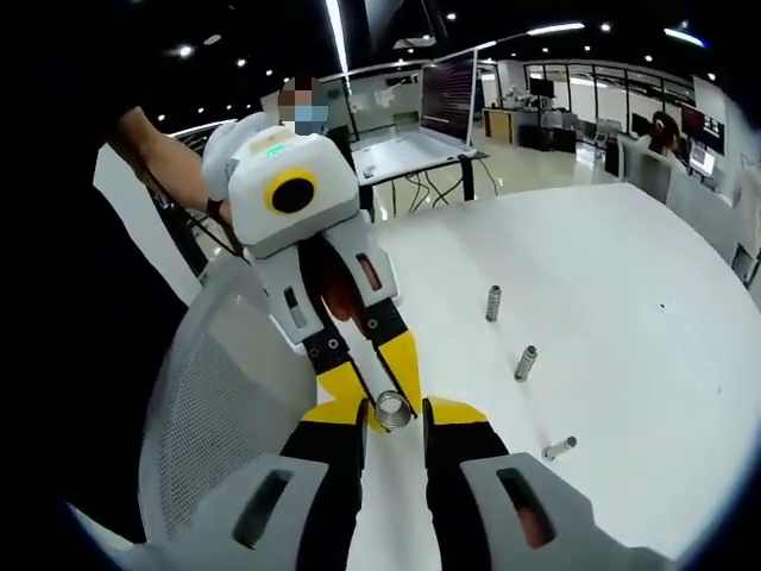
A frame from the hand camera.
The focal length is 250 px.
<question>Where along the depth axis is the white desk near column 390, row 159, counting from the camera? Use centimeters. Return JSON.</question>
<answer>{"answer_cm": 54.0}</answer>
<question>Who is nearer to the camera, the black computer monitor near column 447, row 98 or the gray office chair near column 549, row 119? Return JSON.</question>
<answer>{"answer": "black computer monitor"}</answer>
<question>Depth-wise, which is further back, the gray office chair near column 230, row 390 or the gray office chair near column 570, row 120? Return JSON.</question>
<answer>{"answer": "gray office chair near column 570, row 120"}</answer>
